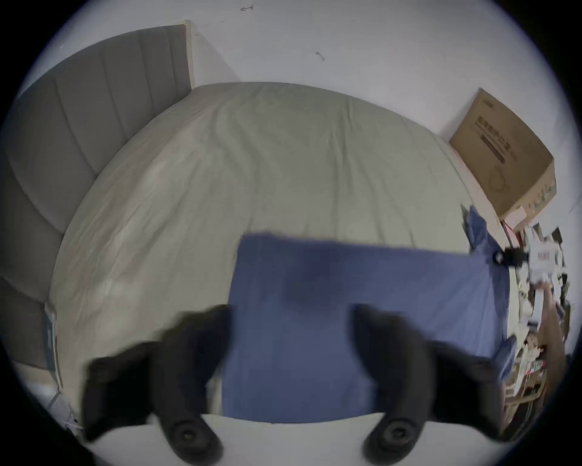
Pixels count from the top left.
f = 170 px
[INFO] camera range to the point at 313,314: 16 cm.
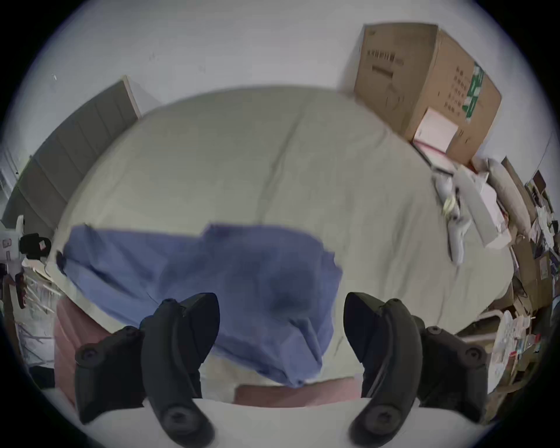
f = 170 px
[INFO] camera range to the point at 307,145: 38 cm.
